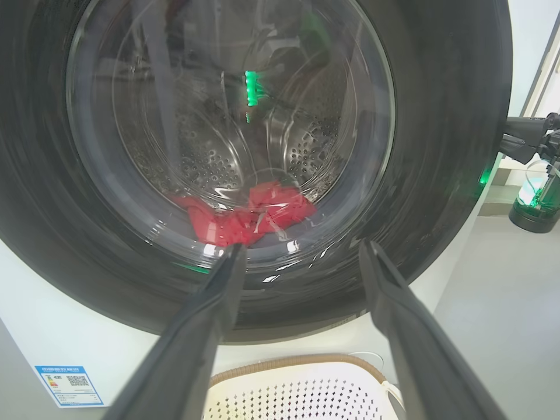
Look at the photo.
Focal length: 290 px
From this vantage point, how far off is the red clothes seen at 247,219? -> around 39.2 cm
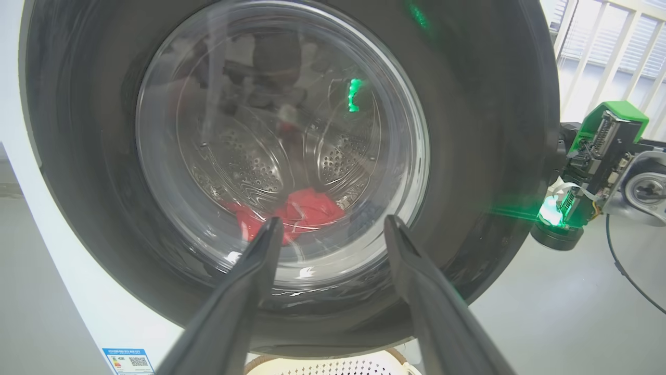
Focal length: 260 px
From this vantage point, how far off is the red clothes seen at 307,209? -> around 39.8 cm
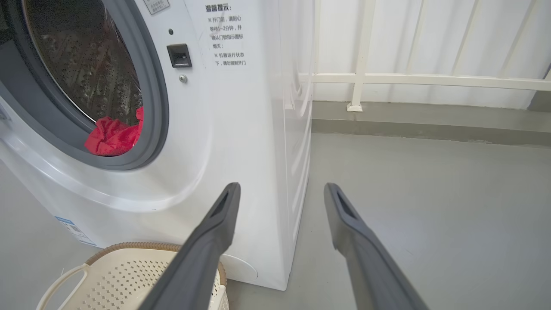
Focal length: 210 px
From this vantage point, how far off is the basket seen at 121,276? -> around 44.4 cm
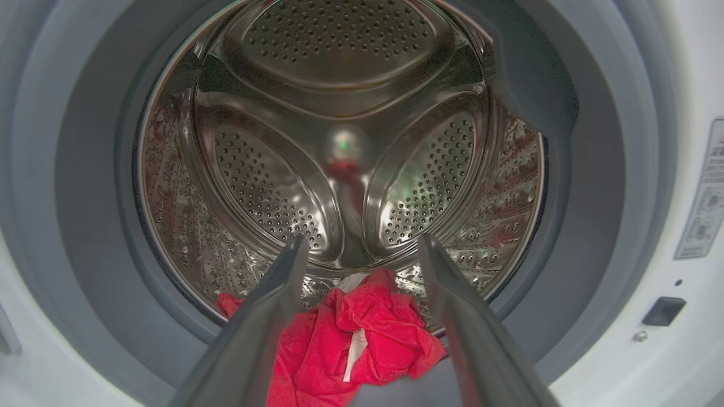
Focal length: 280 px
From this vantage point, how far off is point 647,65? -> around 9.5 cm
